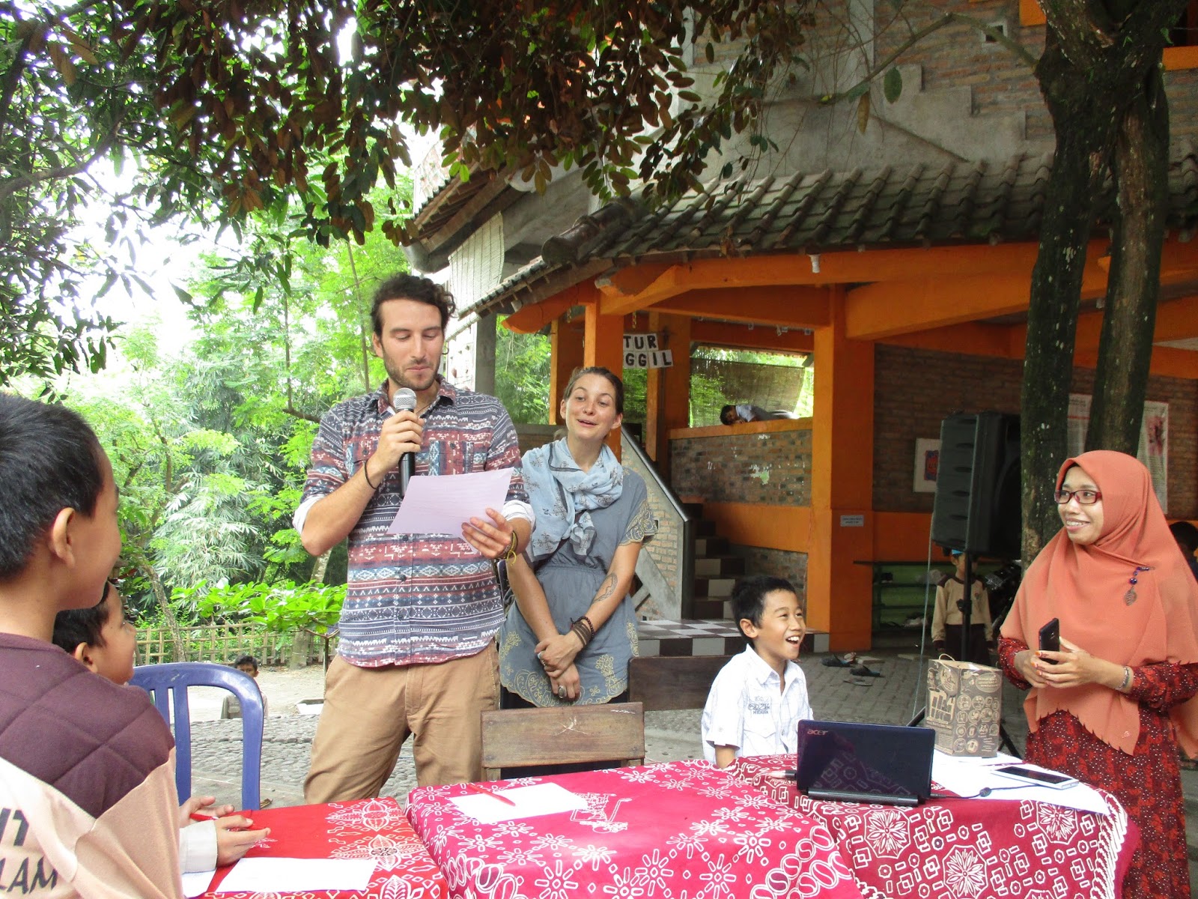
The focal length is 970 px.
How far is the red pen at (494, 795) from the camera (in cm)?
231.0
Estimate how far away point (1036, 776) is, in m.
2.68
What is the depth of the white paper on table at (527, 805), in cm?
221.3
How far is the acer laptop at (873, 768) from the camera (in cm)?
236.1
